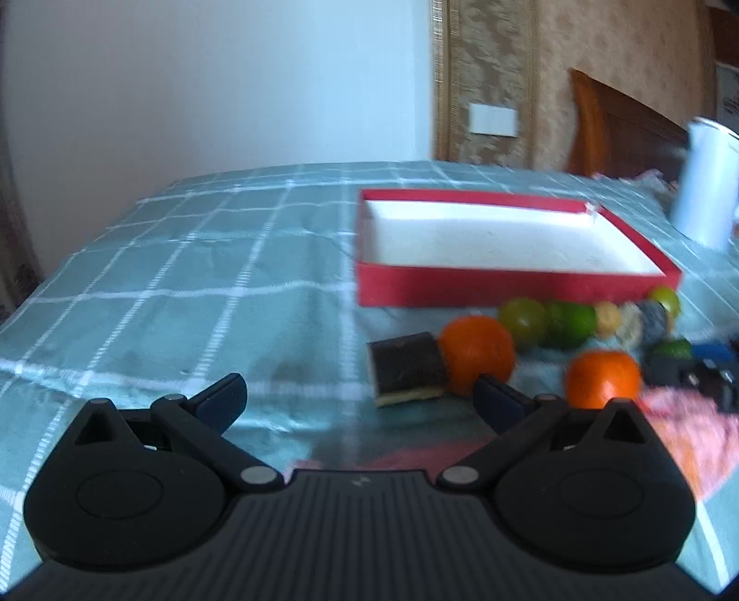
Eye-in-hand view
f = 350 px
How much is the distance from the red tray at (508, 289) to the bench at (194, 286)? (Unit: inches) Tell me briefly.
roughly 9.9 inches
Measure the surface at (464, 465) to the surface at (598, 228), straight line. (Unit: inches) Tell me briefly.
Approximately 17.5 inches.
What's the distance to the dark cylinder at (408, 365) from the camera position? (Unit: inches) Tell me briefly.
Roughly 6.0 inches.
